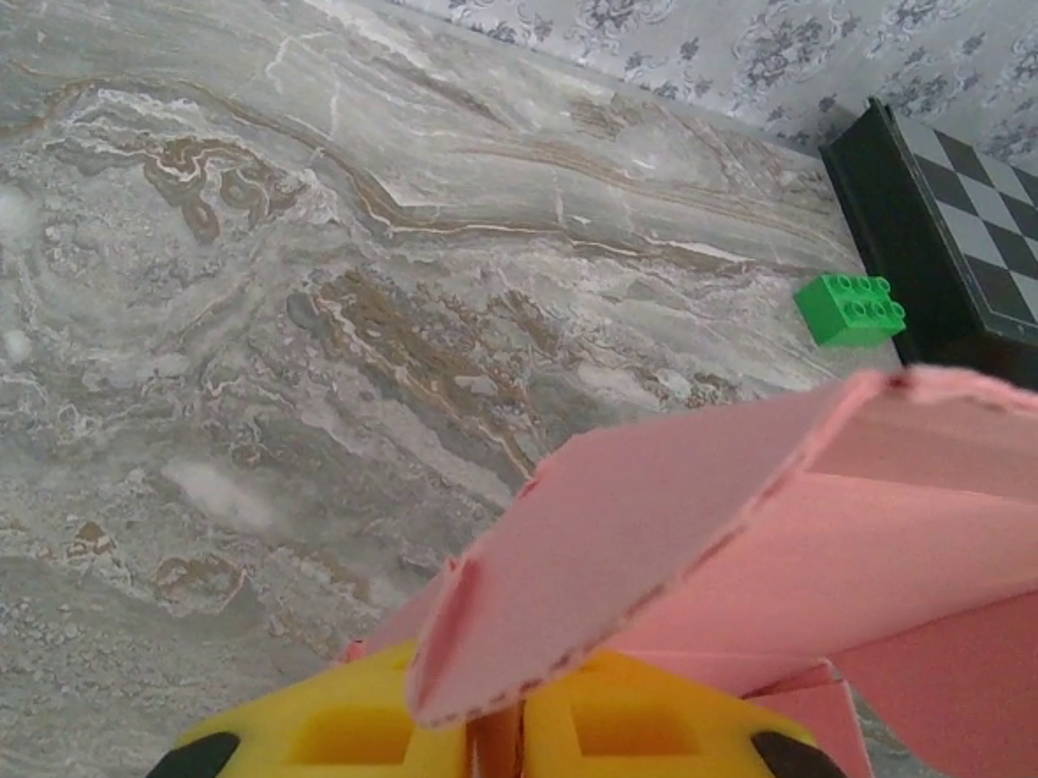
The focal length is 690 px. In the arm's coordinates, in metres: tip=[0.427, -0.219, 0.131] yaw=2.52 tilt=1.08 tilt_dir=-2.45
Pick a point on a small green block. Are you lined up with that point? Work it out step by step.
Small green block: pixel (848, 310)
Where the gripper would land, going straight down: (493, 667)
Error right in the image ≈ 0.229 m
Error up in the image ≈ 0.203 m
Image right, in the arm's axes = (cos(yaw), sin(yaw)) = (cos(2.52), sin(2.52)) = (-0.813, 0.582)
Image up, in the arm's axes = (-sin(yaw), cos(yaw)) = (-0.582, -0.813)
Move = error right × image right + error up × image up = 0.229 × (-0.813, 0.582) + 0.203 × (-0.582, -0.813) = (-0.304, -0.032) m
Goal = tip + move = (0.427, -0.219) + (-0.304, -0.032) = (0.123, -0.251) m
Length of the move = √((-0.304)² + (-0.032)²) = 0.306 m
Lined up (within 0.02 m)? 0.306 ≥ 0.02, so no
